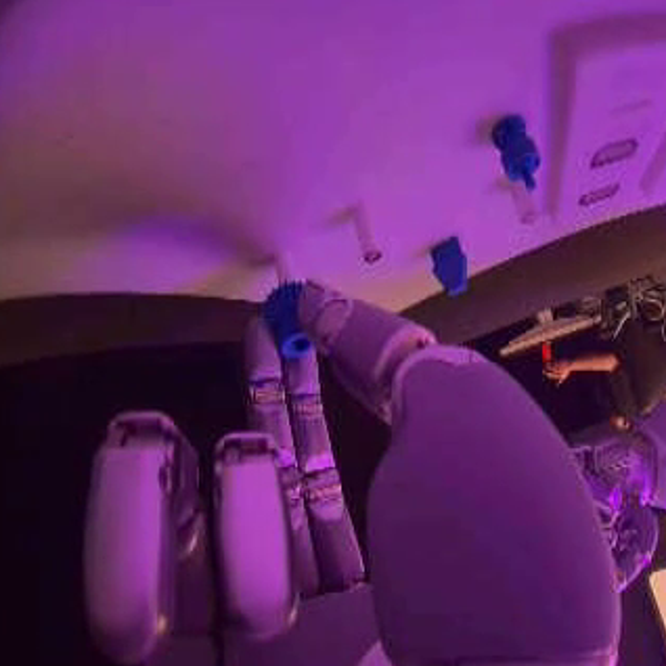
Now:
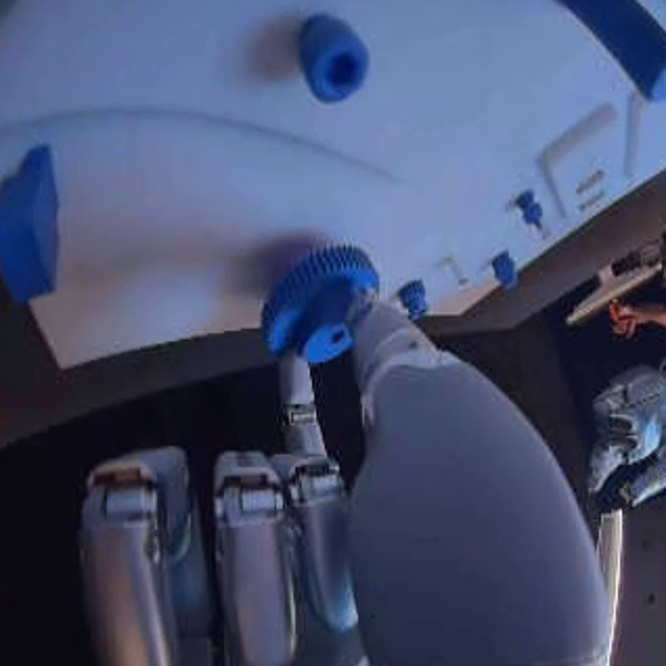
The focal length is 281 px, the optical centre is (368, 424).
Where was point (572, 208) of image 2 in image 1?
[571, 195]
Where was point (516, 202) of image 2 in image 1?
[495, 131]
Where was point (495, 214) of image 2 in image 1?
[452, 138]
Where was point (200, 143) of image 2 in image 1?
out of view
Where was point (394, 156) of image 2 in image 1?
out of view
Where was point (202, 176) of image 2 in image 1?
out of view
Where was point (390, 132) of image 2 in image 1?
out of view
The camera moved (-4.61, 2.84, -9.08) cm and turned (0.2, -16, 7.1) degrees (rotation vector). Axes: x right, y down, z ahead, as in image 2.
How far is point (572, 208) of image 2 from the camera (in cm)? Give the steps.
Match in image 1: (571, 195)
Lens distortion: too large to triangulate
Depth ≈ 16.4 cm
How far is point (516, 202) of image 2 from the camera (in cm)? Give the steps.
Match in image 1: (495, 131)
Lens distortion: too large to triangulate
Depth ≈ 15.0 cm
